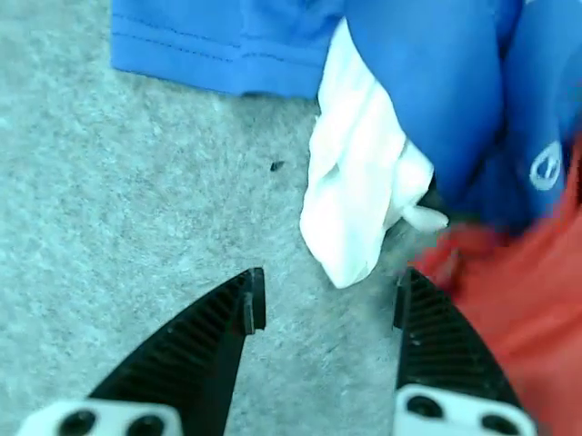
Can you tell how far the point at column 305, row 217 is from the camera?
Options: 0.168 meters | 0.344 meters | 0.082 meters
0.168 meters
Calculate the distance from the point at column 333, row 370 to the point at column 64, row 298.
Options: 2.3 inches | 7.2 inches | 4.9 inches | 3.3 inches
4.9 inches
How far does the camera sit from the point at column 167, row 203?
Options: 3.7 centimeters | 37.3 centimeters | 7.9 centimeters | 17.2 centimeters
17.2 centimeters
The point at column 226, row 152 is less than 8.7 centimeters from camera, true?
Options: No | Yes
No
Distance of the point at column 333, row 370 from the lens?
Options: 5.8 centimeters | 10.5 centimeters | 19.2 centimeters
19.2 centimeters
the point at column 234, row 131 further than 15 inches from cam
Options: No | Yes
No
